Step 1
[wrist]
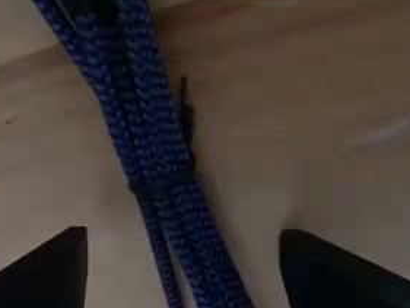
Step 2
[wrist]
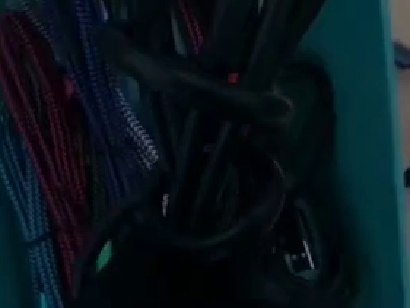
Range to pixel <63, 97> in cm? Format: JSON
{"answer_cm": 21.5}
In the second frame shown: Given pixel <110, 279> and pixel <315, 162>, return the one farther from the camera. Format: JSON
{"answer": "pixel <315, 162>"}
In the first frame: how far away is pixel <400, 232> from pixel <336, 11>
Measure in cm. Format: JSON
{"answer_cm": 5.1}
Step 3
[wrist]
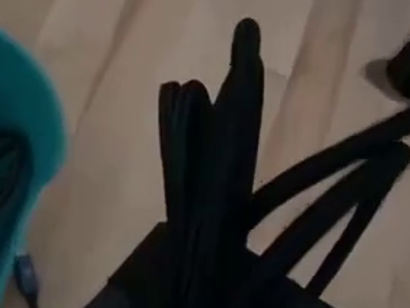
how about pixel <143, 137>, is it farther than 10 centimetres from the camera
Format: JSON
{"answer": true}
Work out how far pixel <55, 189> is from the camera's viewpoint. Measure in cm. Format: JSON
{"answer_cm": 29.5}
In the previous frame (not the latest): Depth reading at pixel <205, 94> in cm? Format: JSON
{"answer_cm": 8.9}
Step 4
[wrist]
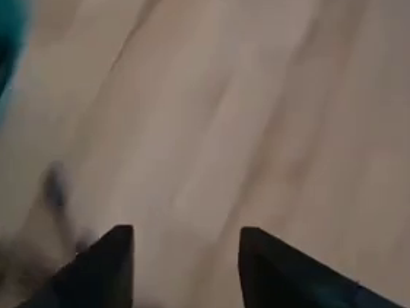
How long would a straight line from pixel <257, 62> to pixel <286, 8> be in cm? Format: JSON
{"answer_cm": 7.0}
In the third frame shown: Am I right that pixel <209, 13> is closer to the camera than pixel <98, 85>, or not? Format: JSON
{"answer": false}
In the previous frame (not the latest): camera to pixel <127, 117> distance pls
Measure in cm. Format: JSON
{"answer_cm": 32.4}
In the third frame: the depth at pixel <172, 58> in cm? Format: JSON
{"answer_cm": 34.8}
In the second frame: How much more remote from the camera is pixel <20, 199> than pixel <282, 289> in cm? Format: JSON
{"answer_cm": 14.6}
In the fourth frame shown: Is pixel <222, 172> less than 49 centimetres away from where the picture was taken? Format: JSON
{"answer": true}
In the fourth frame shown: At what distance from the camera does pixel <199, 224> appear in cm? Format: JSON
{"answer_cm": 37.0}
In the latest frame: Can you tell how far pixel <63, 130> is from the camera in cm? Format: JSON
{"answer_cm": 35.6}
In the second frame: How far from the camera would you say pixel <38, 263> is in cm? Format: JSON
{"answer_cm": 22.4}
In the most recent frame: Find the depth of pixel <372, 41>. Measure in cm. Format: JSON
{"answer_cm": 48.5}
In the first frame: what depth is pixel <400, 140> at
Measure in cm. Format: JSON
{"answer_cm": 9.7}
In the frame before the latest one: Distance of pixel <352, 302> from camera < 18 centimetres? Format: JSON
{"answer": false}
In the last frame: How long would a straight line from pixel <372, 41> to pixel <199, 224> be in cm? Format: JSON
{"answer_cm": 26.1}
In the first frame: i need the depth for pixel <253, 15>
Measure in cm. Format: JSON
{"answer_cm": 8.8}
